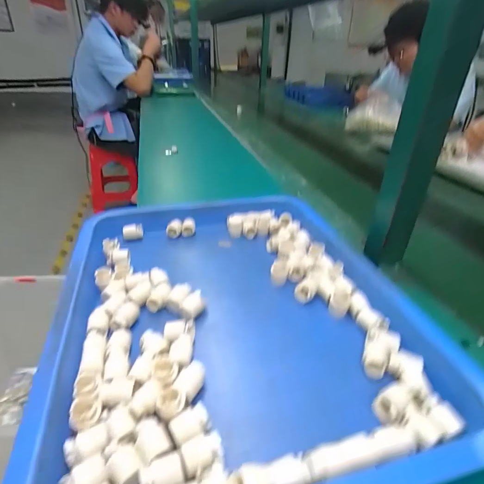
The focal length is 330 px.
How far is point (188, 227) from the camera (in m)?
0.501
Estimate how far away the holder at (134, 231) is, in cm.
49.4
